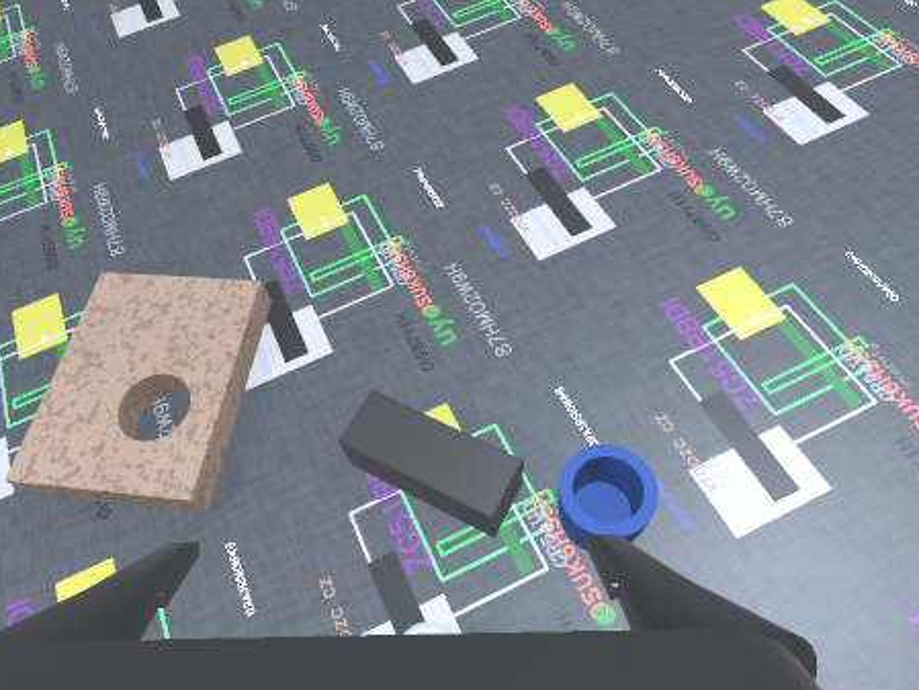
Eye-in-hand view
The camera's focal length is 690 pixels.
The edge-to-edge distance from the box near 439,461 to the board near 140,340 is 2.3 inches.
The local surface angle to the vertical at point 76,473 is 90°.
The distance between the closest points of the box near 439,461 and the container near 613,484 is 0.6 inches.
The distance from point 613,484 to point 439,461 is 2.7 inches.
